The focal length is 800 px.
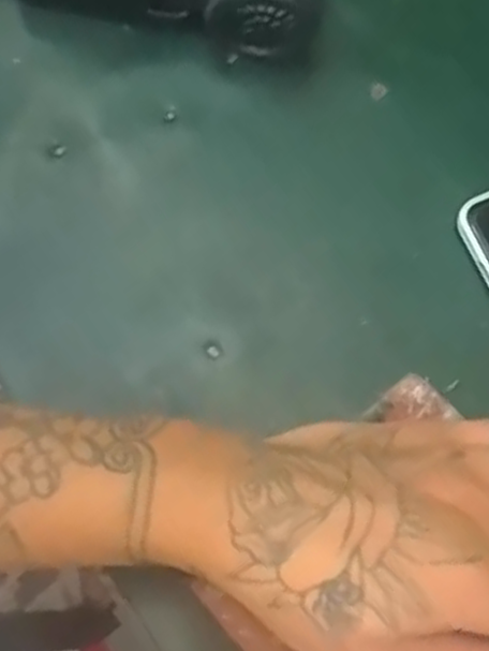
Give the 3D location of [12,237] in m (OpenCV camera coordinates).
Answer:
(-0.112, -0.042, 0.381)

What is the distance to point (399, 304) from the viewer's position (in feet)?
1.277

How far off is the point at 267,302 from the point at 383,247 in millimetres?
63

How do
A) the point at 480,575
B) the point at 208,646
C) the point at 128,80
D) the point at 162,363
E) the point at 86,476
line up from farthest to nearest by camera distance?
the point at 128,80 → the point at 162,363 → the point at 208,646 → the point at 86,476 → the point at 480,575

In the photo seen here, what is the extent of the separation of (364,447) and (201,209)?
0.522 feet

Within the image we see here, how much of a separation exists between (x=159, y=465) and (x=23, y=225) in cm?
15.9

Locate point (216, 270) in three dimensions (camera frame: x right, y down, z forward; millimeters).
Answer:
(-14, -27, 393)

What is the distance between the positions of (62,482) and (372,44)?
284mm

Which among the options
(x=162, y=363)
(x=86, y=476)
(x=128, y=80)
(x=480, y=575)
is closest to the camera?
(x=480, y=575)

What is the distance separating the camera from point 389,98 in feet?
1.373

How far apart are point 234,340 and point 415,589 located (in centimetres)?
16.2

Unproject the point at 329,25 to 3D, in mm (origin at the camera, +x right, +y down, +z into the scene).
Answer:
(45, -160, 424)

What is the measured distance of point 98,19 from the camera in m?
0.427

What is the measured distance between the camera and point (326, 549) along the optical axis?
26.9 centimetres

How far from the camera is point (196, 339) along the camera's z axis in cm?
38.7

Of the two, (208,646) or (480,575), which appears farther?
(208,646)

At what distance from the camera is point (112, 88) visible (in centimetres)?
42.3

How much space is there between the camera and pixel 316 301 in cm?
39.1

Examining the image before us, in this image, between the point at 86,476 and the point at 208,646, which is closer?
the point at 86,476

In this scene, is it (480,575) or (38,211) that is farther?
(38,211)

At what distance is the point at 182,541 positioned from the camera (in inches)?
10.99

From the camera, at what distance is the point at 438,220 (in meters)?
0.394

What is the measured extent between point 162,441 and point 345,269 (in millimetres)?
145
